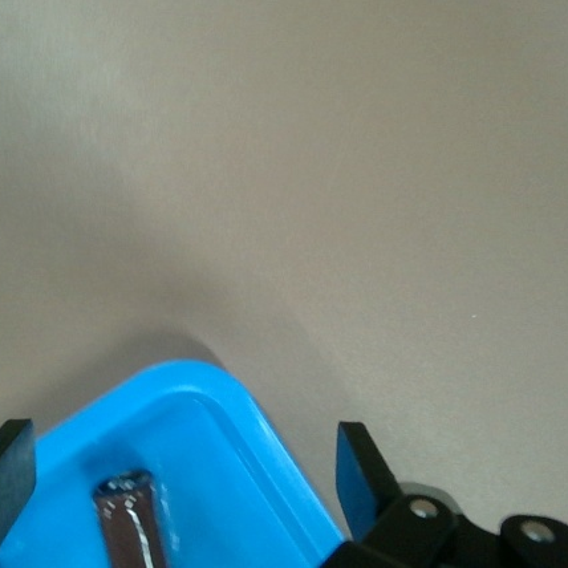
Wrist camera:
[request] If the hand keeps moving straight where it points, how far until the fingertips are level with the brown electrolytic capacitor? Report lengths in millimeters. Leave out the unit.
[reply] 60
[request] Which way should the end effector shift to line up with the brown electrolytic capacitor, left or right?
[reply] left
[request] From the hand camera, give the brown electrolytic capacitor's vertical offset from the gripper centerline. Report lengths in millimeters. Leave out the unit. Count up as positive.
[reply] -52
